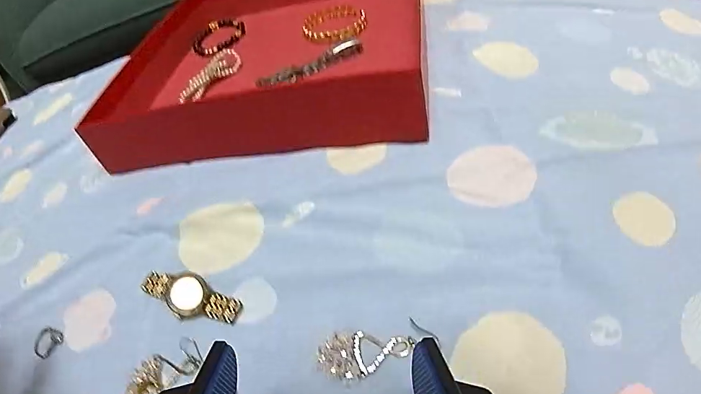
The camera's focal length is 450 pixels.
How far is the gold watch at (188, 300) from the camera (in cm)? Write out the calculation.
Actual span: about 2.3 cm
Edge pixels: (178, 318), (203, 278)
Span in pixels = sqrt((203 - 178)^2 + (318 - 278)^2) = 47 px
Depth = focal length * actual span / span in pixels = 450 * 2.3 / 47 = 22.0 cm
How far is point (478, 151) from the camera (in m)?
0.23
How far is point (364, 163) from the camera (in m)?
0.25
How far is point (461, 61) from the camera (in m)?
0.28
